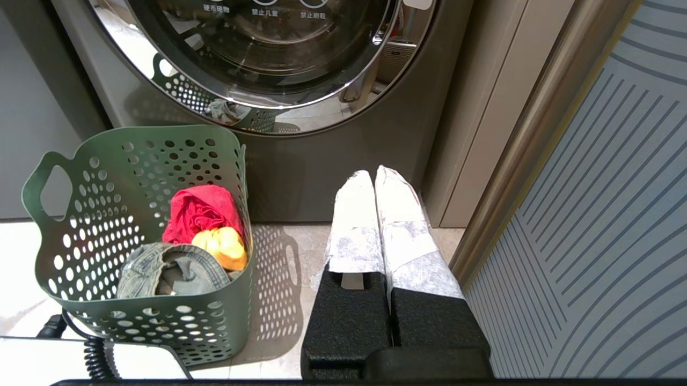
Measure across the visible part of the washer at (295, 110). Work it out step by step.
True span ~ 64.3 cm
Edge pixels: (106, 110), (441, 110)
Span in pixels = 441 - 106 = 335 px
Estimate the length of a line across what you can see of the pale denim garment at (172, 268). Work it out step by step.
True span ~ 17.9 cm
Edge pixels: (121, 271), (221, 266)
Span in pixels = sqrt((221 - 121)**2 + (271 - 266)**2) = 100 px
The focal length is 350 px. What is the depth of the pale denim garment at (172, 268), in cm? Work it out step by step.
Depth = focal length * true span / span in pixels = 350 * 17.9 / 100 = 62.6 cm
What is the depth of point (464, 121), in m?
0.694
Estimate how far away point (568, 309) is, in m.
0.309
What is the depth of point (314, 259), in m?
0.824
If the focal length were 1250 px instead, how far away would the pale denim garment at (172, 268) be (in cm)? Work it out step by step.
Depth = focal length * true span / span in pixels = 1250 * 17.9 / 100 = 223.8 cm
